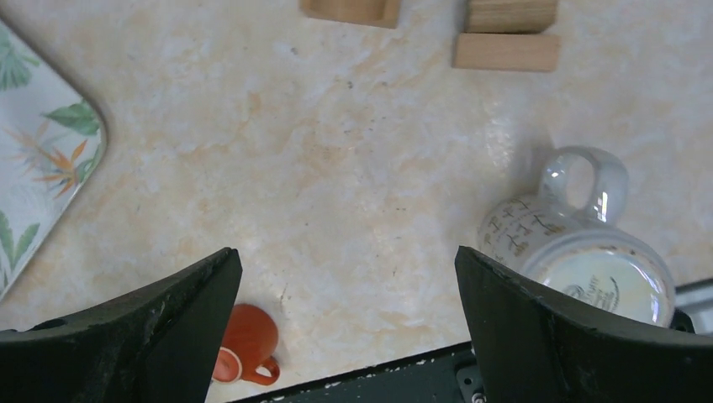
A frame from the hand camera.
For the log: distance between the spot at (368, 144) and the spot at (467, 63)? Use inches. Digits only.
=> 4.0
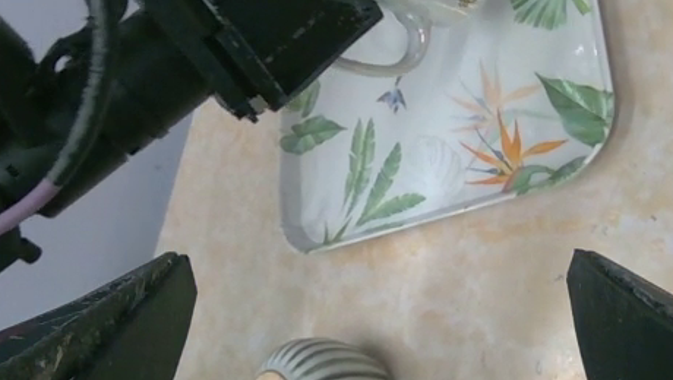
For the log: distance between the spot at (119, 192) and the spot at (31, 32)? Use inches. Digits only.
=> 8.0
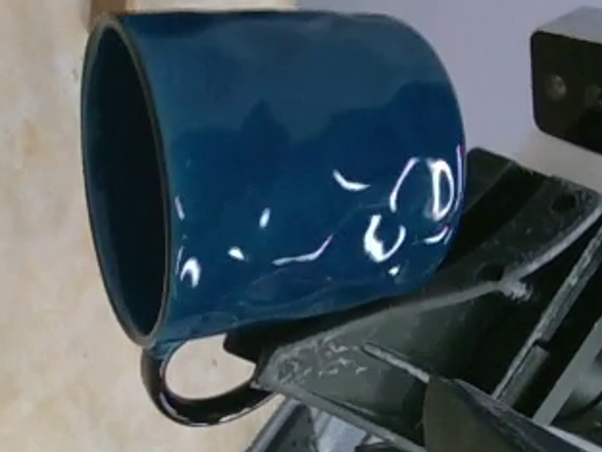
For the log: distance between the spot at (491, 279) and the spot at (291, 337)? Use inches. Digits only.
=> 2.7
